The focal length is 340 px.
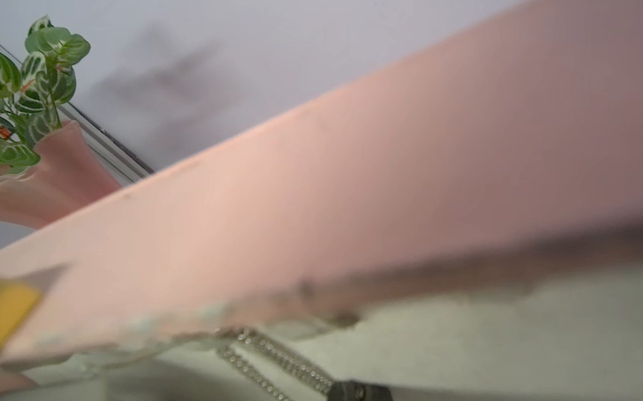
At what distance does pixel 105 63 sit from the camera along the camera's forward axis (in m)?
0.569

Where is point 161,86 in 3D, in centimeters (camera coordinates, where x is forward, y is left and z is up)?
(57.6, 25.8, 17.5)

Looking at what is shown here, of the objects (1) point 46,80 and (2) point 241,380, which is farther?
(1) point 46,80

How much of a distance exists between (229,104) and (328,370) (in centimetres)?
53.1

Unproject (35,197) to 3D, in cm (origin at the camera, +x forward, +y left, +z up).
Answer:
(41.1, 32.3, 0.3)

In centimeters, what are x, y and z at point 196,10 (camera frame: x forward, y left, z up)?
(46.5, 16.4, 23.5)

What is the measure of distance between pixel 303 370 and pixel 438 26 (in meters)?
0.403

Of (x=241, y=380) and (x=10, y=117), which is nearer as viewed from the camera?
(x=241, y=380)

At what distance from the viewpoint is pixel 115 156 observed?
70.2cm

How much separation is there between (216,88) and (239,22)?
117mm

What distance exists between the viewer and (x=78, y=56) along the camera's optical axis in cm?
40.2

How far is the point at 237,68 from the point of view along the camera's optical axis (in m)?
0.513

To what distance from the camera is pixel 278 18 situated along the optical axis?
440 millimetres

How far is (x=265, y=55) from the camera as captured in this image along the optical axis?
1.587 ft

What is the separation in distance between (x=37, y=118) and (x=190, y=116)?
23.4 cm

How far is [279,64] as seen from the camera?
48.8 centimetres

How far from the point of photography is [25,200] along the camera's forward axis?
16.05 inches

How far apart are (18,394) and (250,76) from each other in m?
0.485

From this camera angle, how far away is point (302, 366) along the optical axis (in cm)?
9.4

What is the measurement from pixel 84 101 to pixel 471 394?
75.7cm
